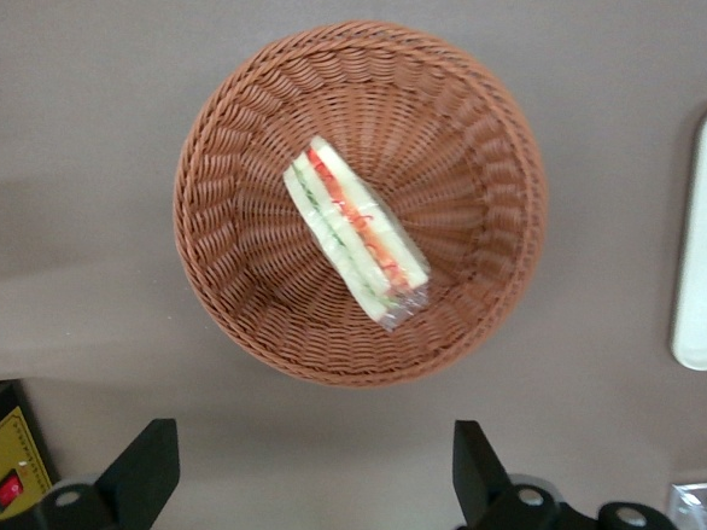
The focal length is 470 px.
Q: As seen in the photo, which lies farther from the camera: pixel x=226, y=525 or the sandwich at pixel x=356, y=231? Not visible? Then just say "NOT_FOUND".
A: Pixel x=226, y=525 is the farther one.
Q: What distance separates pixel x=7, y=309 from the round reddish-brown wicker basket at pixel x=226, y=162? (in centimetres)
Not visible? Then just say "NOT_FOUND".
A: 27.2 cm
